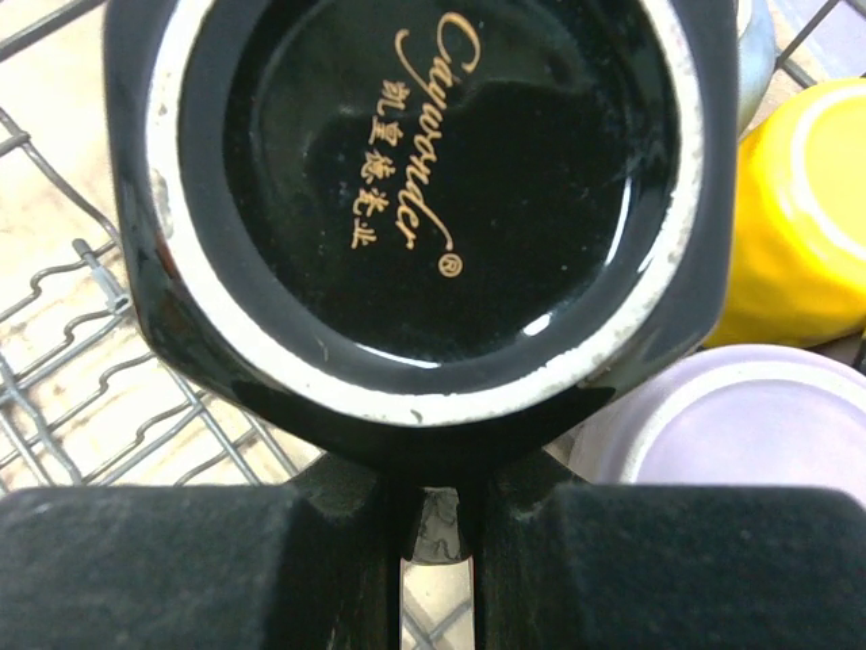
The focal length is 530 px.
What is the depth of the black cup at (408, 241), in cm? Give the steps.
Physical size ≈ 7.7 cm
Opposite edges: (125, 241), (728, 241)
Size in pixels = 728 - 125 = 603 px
Distance from the camera = focal length · physical size / size in pixels = 530 · 7.7 / 603 = 6.8 cm
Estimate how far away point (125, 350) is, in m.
0.245
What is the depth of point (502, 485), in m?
0.077
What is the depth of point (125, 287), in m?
0.252
